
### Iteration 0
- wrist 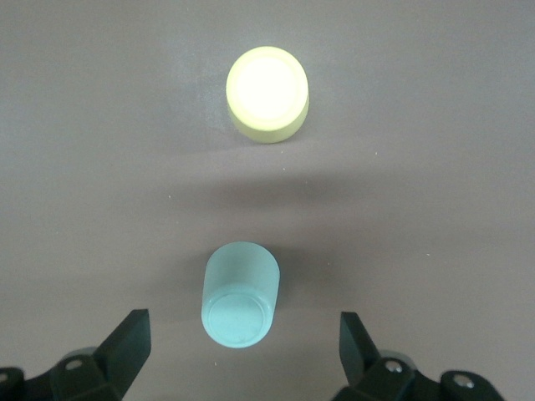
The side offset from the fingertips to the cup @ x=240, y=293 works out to 1.1 cm left.

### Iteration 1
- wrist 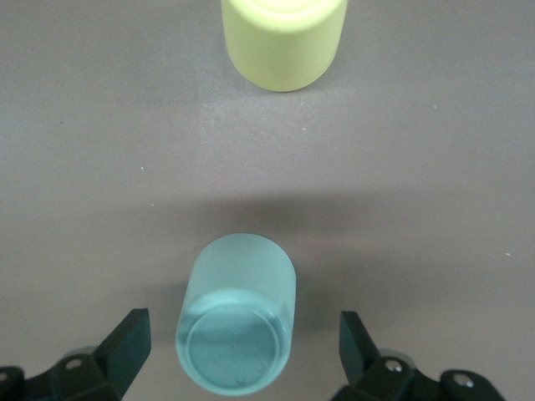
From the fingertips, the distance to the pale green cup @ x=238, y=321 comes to 1.5 cm.

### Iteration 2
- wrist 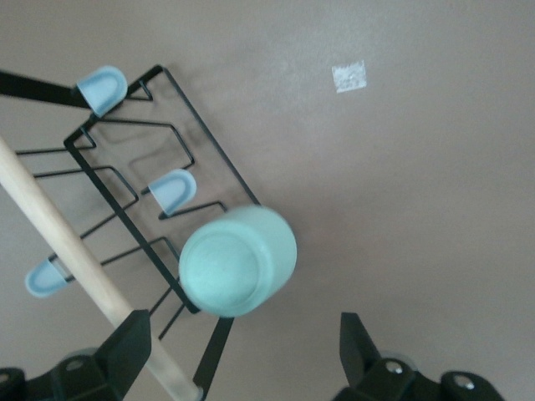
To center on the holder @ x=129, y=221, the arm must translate left.
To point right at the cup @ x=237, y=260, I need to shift 1.1 cm left and 1.2 cm up.
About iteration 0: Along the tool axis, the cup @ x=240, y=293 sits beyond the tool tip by 8.4 cm.

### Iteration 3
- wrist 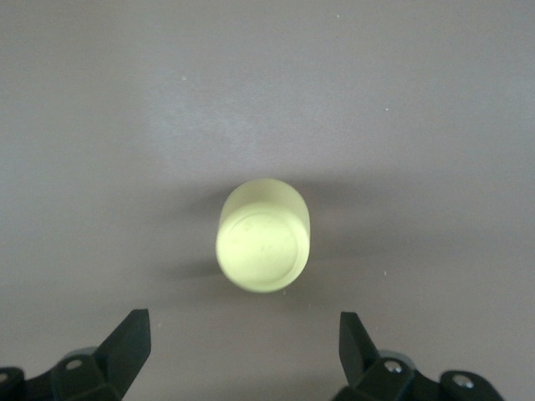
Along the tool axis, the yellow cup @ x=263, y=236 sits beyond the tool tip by 3.1 cm.
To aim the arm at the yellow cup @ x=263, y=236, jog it 0.7 cm right and 3.6 cm up.

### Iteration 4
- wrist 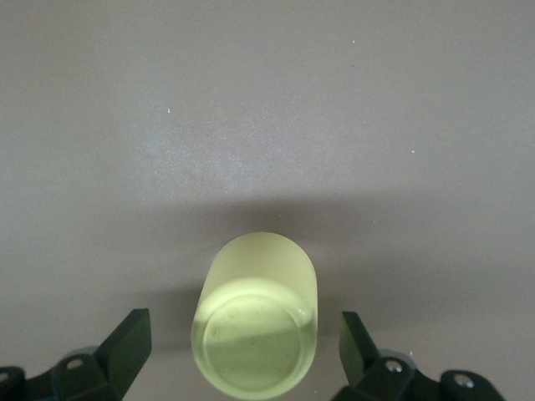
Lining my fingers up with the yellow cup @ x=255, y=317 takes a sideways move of 0.4 cm right.

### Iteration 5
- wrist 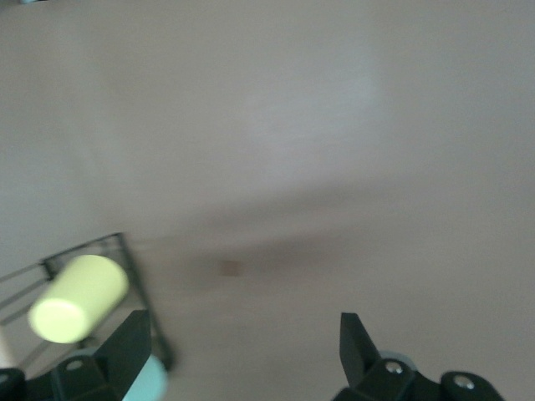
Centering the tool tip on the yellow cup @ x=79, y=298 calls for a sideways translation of 18.9 cm left.
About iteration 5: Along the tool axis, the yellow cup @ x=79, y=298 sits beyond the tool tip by 17.1 cm.
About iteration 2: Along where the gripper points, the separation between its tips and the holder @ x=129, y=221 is 18.3 cm.
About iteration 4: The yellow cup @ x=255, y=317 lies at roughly 14.0 cm from the camera.
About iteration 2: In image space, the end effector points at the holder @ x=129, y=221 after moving up.
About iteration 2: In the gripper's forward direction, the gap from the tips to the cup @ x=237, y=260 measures 6.3 cm.
